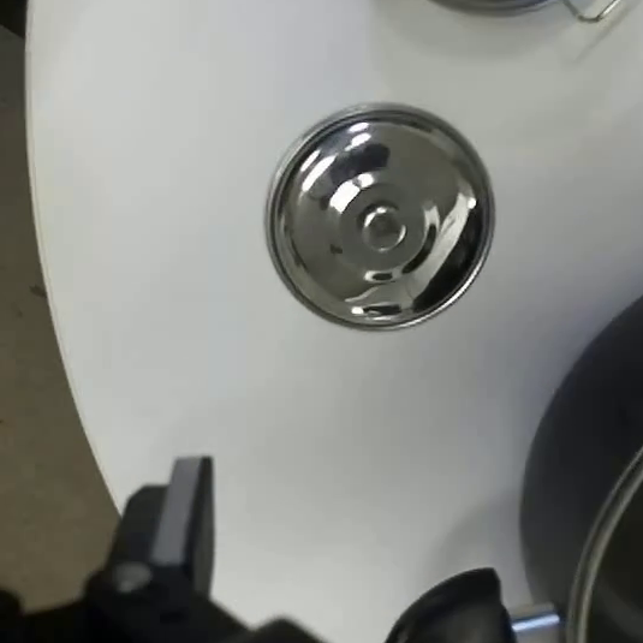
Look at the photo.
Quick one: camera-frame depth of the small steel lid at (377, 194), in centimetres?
36.5cm
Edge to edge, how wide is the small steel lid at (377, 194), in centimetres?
9.4cm
